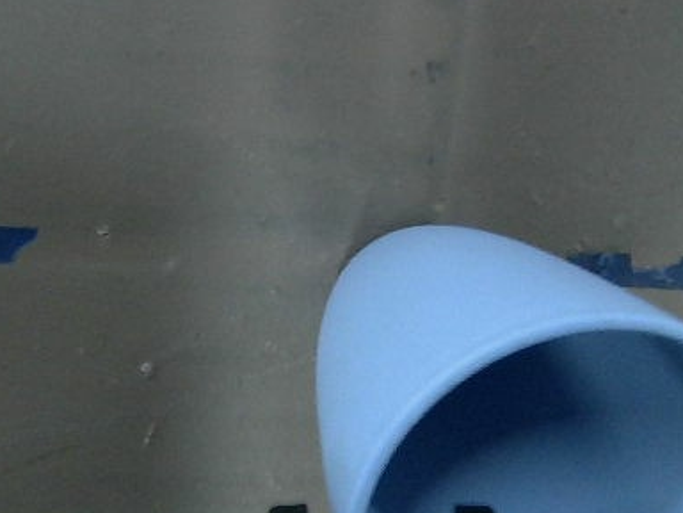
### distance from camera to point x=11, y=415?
Approx. 22.3 cm

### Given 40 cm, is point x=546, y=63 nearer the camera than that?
Yes

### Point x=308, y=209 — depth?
Approx. 22.0 cm

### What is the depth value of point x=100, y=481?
Approx. 23.4 cm

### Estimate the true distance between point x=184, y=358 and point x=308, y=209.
Approx. 5.4 cm

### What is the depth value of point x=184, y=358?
Approx. 22.7 cm

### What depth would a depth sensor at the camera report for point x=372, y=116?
Approx. 21.6 cm

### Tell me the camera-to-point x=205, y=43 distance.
Approx. 20.3 cm

